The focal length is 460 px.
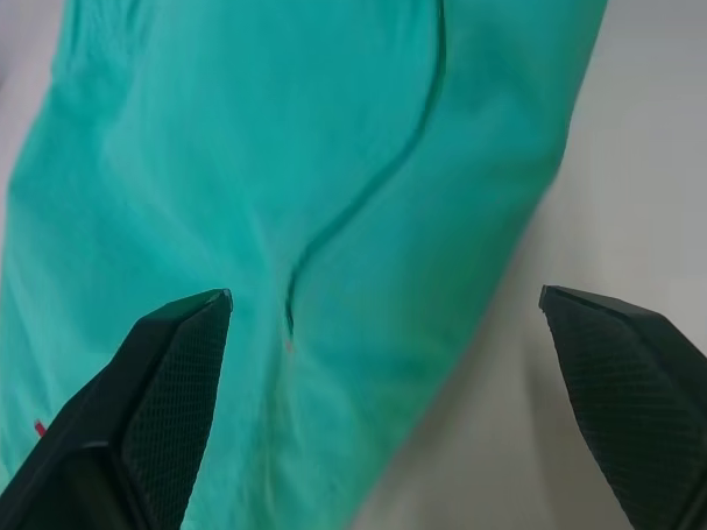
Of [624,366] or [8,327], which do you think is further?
[8,327]

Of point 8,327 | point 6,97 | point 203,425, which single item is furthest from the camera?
point 6,97

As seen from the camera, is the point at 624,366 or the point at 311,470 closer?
the point at 624,366

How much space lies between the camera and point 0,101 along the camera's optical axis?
1.459 ft

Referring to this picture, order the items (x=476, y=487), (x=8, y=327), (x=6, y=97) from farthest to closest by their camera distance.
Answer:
(x=6, y=97)
(x=8, y=327)
(x=476, y=487)

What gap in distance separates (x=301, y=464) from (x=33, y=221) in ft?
0.594

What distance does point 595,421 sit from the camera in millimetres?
83

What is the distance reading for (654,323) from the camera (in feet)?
0.242

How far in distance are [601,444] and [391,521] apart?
65 mm

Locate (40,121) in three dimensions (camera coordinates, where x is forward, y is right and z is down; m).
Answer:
(0.252, -0.175, -0.080)

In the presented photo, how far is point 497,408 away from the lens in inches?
4.74

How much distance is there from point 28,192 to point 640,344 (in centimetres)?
26.6

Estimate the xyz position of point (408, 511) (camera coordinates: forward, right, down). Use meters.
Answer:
(0.122, 0.015, 0.066)

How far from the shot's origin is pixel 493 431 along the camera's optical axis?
0.120 m

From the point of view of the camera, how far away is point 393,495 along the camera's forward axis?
0.405 ft

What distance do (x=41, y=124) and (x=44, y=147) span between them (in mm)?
15

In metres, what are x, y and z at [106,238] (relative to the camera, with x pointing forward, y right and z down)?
(0.196, -0.106, -0.012)

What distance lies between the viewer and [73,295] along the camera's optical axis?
19.1 centimetres

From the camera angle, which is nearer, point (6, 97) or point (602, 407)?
point (602, 407)

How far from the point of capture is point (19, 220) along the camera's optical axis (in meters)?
0.218

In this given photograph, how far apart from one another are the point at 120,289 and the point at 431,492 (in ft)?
0.457

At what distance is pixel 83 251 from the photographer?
0.648 ft

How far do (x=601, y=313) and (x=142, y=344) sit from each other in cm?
7.7
